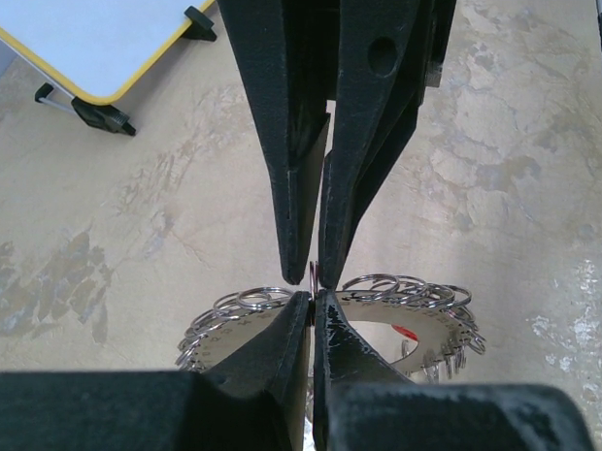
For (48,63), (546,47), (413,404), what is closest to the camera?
(413,404)

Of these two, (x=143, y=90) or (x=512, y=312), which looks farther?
(x=143, y=90)

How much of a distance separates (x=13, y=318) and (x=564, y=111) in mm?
486

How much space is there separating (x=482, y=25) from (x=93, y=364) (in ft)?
1.467

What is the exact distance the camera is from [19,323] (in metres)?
0.365

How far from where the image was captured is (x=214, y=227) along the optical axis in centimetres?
35.6

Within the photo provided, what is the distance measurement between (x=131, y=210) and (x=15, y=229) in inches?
5.00

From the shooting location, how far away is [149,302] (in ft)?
1.109

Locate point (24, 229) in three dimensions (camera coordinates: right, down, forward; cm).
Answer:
(-26.3, 0.4, 42.0)

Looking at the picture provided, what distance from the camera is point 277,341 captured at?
94mm

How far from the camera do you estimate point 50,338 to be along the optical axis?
34.8 centimetres

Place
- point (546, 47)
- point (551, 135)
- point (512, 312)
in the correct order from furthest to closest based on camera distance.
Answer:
1. point (546, 47)
2. point (551, 135)
3. point (512, 312)

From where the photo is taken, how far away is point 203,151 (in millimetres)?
405

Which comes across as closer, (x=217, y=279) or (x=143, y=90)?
(x=217, y=279)

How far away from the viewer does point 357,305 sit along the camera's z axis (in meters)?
0.157

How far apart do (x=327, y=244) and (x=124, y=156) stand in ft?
1.176

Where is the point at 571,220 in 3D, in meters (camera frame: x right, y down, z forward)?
(0.187, -0.003, 0.272)

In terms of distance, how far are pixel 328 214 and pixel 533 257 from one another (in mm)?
203

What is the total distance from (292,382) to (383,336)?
0.211 m

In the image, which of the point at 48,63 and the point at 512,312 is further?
the point at 48,63

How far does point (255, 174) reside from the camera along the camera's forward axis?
0.373 meters

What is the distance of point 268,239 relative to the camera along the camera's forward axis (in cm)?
33.6

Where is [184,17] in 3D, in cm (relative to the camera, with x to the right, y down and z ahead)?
(-12.8, -23.0, 47.4)
